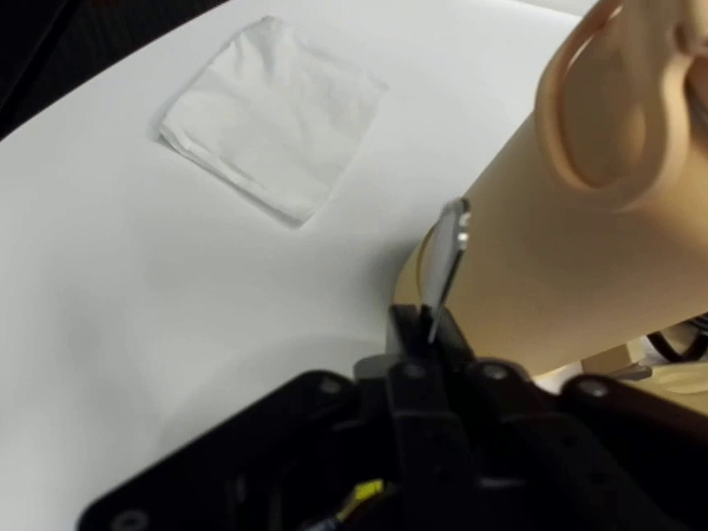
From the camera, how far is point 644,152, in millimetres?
About 147 millimetres from the camera.
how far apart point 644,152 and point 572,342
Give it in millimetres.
The distance is about 106 millimetres.
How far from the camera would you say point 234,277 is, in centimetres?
Roughly 32.8 centimetres.
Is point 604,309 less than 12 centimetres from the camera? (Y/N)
N
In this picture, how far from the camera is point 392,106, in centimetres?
The depth is 39.2 centimetres.
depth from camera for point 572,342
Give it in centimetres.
23.6 centimetres or so.
